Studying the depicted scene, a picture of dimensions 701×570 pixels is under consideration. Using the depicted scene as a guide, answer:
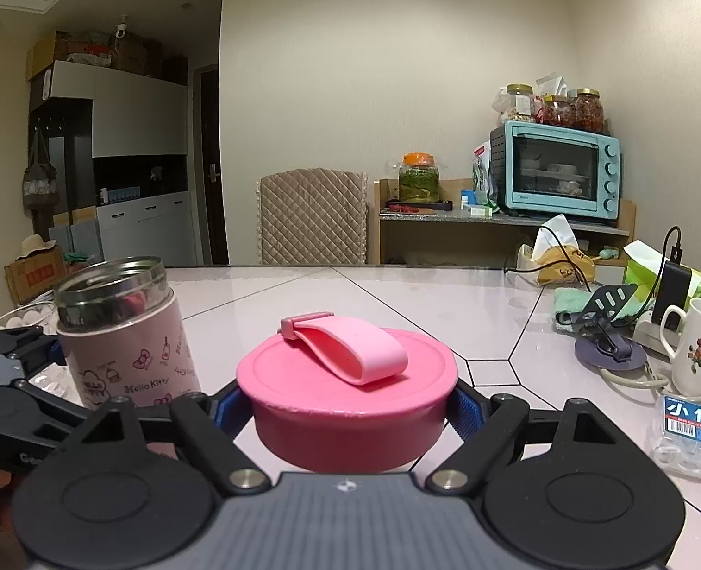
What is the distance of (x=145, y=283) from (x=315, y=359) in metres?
0.104

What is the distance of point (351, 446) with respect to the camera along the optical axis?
3.90 inches

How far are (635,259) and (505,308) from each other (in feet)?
0.686

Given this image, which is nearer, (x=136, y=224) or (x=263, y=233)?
(x=263, y=233)

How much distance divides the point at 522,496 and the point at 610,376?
29.4 cm

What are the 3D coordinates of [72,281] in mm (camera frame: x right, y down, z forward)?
(-172, -4, 164)

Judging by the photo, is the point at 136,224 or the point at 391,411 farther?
the point at 136,224

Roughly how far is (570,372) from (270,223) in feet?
3.912

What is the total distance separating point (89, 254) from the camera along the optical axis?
6.351 feet

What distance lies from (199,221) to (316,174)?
2.221 meters

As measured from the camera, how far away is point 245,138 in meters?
1.389

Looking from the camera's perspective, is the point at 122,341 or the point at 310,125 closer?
the point at 122,341

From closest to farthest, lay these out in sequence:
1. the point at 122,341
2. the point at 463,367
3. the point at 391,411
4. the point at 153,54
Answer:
1. the point at 391,411
2. the point at 122,341
3. the point at 463,367
4. the point at 153,54

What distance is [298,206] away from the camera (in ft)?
4.203

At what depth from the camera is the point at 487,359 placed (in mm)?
316

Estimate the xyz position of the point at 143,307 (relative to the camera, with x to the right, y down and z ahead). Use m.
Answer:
(-0.109, 0.011, 0.160)

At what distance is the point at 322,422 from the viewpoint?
98 mm

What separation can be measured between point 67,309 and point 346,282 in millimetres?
455

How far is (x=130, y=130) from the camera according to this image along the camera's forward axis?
2.078 metres

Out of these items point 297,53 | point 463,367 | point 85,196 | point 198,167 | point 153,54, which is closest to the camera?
point 463,367

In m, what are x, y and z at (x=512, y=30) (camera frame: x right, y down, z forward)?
(0.671, -1.063, 1.029)

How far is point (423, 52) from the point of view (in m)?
1.144

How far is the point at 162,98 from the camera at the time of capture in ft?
7.678
